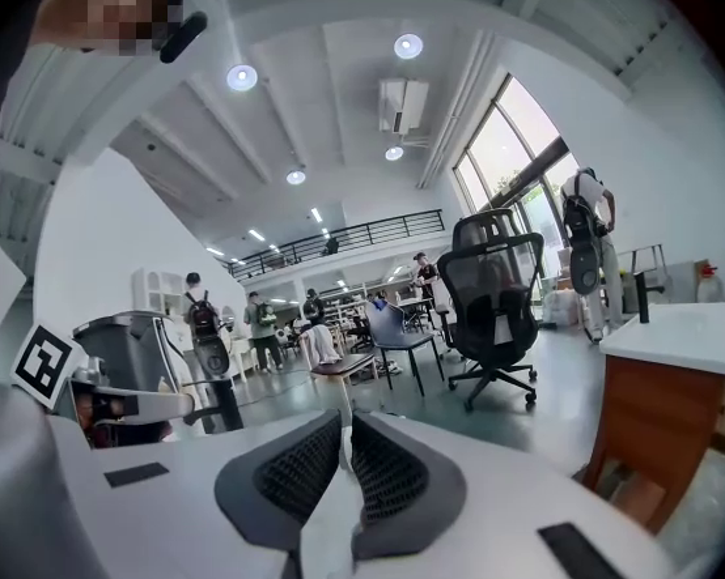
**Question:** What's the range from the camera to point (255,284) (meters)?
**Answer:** 5.620 meters

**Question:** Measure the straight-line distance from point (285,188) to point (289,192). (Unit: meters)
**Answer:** 0.180 meters

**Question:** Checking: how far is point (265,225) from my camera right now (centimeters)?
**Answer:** 632.9 centimeters

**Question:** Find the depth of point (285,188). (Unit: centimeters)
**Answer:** 584.7 centimeters

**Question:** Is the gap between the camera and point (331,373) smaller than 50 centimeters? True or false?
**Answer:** false

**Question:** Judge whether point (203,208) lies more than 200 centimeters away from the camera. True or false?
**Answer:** true

